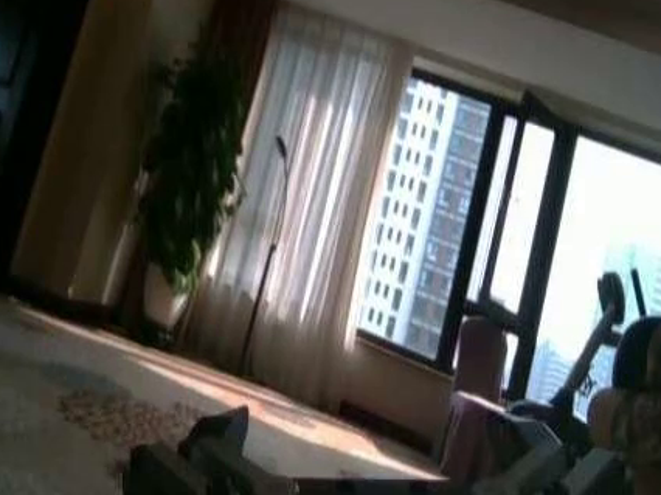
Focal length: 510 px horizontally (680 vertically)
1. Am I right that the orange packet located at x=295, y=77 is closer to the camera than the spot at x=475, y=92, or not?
I can't see the orange packet here.
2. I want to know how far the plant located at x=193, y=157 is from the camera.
About 3.34m.
